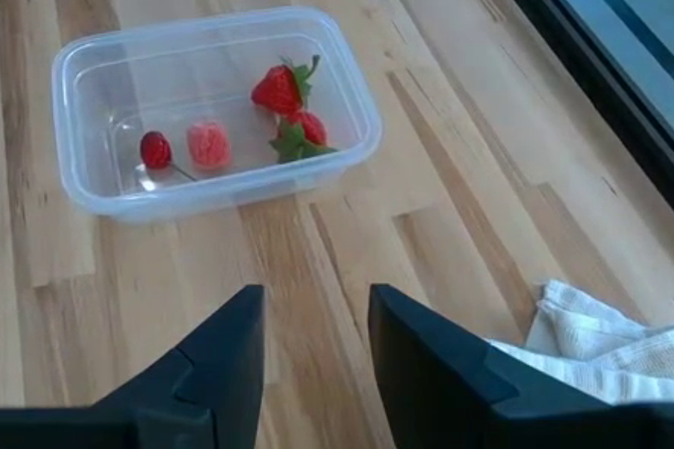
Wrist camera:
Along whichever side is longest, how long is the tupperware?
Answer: 7.2 inches
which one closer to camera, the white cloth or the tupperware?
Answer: the white cloth
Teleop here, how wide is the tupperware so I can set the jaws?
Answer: 4.8 inches
